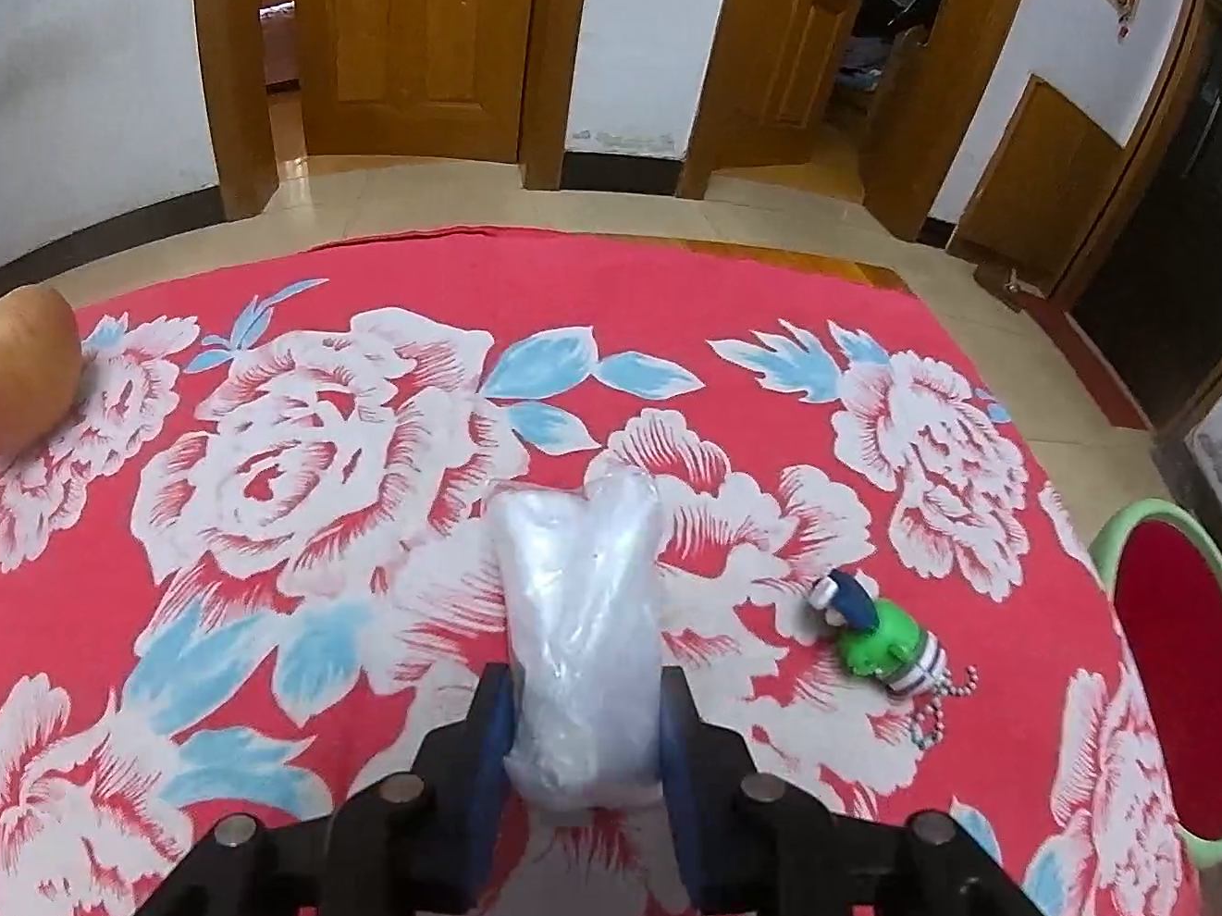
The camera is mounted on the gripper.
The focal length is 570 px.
### Does the white plastic bag at column 579, row 576 surpass 14 mm in width?
yes

### Would you say the red flowered cloth at column 235, row 588 or the white plastic bag at column 579, row 576 is farther from the camera?
the red flowered cloth

